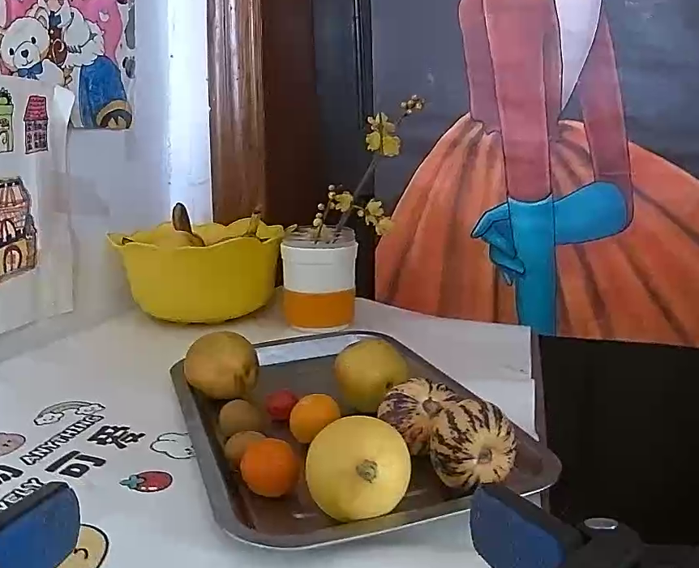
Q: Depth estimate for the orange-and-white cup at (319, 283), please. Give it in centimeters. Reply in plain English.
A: The orange-and-white cup at (319, 283) lies at roughly 63.9 cm from the camera.
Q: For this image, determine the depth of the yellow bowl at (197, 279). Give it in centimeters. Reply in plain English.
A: In camera coordinates, the yellow bowl at (197, 279) has a depth of 62.8 cm.
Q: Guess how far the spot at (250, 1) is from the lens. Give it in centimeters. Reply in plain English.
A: Looking through the camera, the spot at (250, 1) is about 74.1 cm away.
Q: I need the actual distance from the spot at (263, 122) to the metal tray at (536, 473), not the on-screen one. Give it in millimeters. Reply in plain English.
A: The distance separating the spot at (263, 122) and the metal tray at (536, 473) is roughly 600 mm.
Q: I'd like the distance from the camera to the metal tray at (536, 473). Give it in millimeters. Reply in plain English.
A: The depth of the metal tray at (536, 473) is 329 mm.
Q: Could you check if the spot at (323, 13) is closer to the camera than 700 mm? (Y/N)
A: N
